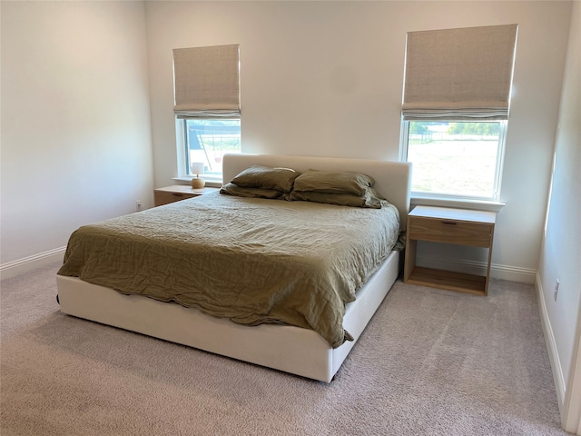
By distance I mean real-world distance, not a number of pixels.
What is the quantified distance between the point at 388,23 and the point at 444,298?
2.44m

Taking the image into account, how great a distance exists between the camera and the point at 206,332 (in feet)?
7.79

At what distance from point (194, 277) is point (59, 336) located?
1.02 meters

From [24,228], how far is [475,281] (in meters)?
4.00

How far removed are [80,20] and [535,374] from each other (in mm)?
4656

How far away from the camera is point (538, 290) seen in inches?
129

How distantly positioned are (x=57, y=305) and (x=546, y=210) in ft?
12.8

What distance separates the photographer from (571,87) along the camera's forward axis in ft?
9.19

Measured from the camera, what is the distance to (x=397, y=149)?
153 inches

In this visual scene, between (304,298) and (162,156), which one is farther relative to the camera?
(162,156)

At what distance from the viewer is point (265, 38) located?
13.9 feet

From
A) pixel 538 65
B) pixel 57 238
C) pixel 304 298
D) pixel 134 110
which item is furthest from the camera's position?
pixel 134 110

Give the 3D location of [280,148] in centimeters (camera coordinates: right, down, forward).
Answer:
(-11, -74, 439)

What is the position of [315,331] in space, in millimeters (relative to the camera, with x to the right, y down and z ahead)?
(125, 566, 2074)

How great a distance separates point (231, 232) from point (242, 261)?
0.43 metres

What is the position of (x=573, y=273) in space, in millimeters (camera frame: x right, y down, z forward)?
(1416, 280, 2076)

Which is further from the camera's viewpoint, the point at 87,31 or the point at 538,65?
the point at 87,31

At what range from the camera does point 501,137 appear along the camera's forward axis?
3559 mm

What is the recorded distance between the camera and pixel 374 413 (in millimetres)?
1933

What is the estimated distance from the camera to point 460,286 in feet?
11.3

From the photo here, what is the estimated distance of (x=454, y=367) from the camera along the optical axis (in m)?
2.32

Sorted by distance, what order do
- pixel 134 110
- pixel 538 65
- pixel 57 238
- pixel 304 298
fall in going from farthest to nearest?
pixel 134 110 → pixel 57 238 → pixel 538 65 → pixel 304 298

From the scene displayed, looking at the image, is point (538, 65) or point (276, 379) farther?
point (538, 65)
